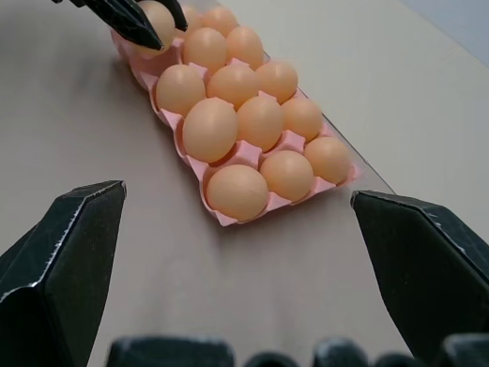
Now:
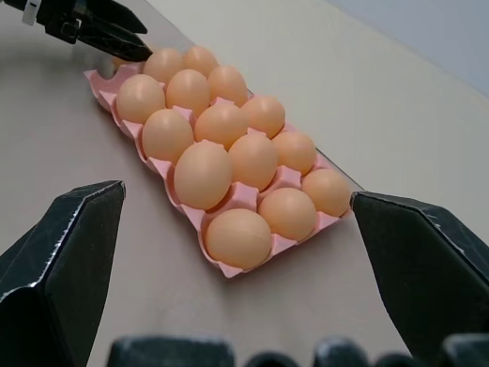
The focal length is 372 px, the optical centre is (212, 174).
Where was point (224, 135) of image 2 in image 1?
[235, 95]
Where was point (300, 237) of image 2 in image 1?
[296, 197]
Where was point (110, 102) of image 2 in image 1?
[129, 53]
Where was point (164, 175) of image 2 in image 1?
[174, 127]
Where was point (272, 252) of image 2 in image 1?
[267, 208]
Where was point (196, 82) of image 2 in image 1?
[214, 41]
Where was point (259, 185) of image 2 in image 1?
[263, 146]
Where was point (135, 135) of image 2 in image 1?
[150, 87]
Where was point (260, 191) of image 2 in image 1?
[264, 151]
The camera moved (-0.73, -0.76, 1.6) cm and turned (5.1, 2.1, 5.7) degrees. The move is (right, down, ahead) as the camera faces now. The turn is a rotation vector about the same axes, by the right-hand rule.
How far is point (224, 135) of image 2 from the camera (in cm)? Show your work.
Same point in image 1: (235, 95)
Lens distortion: small
Corrected for the turn = (235, 95) rotated by (-5.1, -2.1, -5.7) degrees = (215, 128)
Parallax in x = 215 - 224 = -9 px, too small to triangulate
Depth ~ 29.7 cm
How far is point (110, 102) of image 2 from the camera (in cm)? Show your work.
Same point in image 1: (129, 53)
Lens distortion: small
Corrected for the turn = (129, 53) rotated by (-5.1, -2.1, -5.7) degrees = (107, 97)
Parallax in y = 97 - 102 = -5 px, too small to triangulate
Depth ~ 31.8 cm
